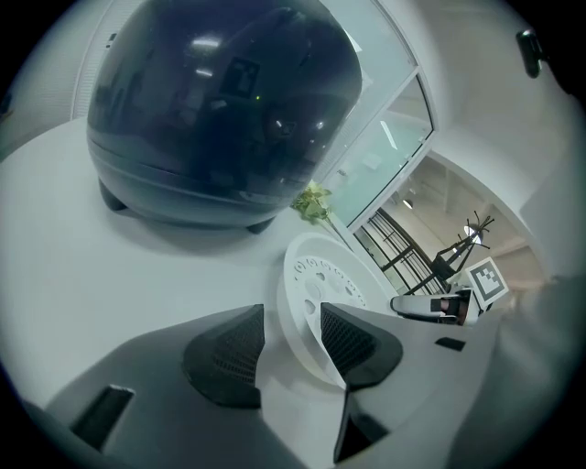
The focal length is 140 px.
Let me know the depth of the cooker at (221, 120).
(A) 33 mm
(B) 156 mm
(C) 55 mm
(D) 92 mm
(C)
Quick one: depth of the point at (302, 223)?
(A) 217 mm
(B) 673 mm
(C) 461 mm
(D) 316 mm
(D)
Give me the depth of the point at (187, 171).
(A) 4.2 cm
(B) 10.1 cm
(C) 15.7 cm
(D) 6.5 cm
(D)
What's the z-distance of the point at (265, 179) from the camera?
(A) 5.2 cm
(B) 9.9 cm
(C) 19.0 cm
(B)
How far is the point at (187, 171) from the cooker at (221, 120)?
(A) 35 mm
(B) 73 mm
(A)
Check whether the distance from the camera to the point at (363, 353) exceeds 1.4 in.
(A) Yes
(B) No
(A)
